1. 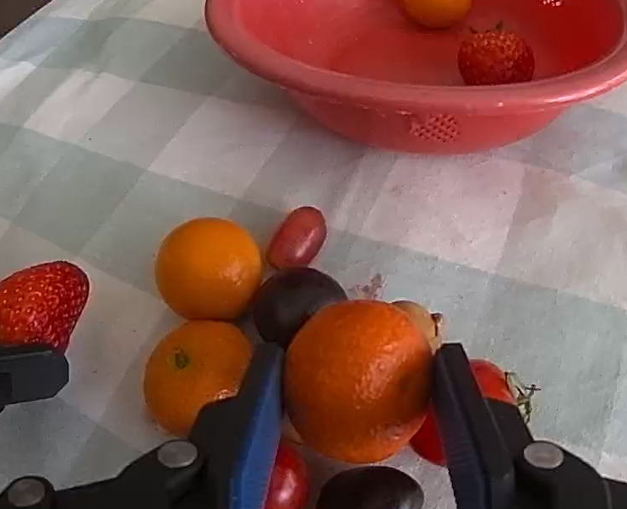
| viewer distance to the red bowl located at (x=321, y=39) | 0.256 m |
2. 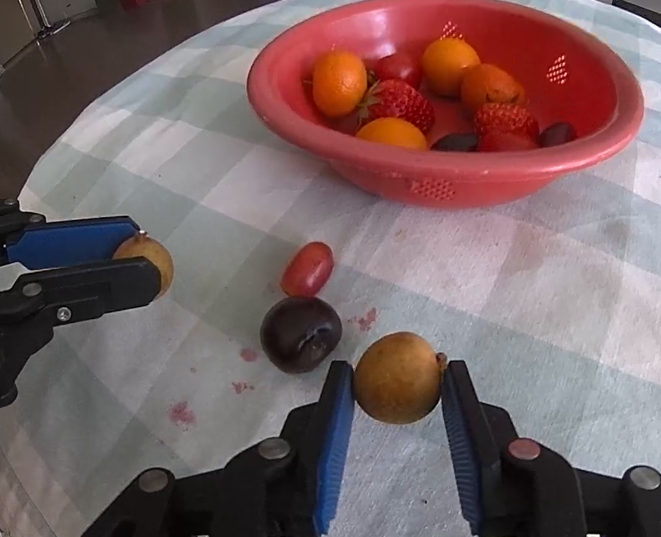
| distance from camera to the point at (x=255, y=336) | 0.168 m |
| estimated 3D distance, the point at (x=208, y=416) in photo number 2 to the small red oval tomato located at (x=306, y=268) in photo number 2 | 0.073 m |
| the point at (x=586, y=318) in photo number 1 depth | 0.162 m |
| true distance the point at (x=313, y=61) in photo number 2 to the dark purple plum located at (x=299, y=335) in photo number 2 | 0.163 m |
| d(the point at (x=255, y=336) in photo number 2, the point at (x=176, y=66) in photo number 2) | 0.313 m |
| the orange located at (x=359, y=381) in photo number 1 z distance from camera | 0.110 m |
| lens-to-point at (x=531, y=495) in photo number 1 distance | 0.071 m |
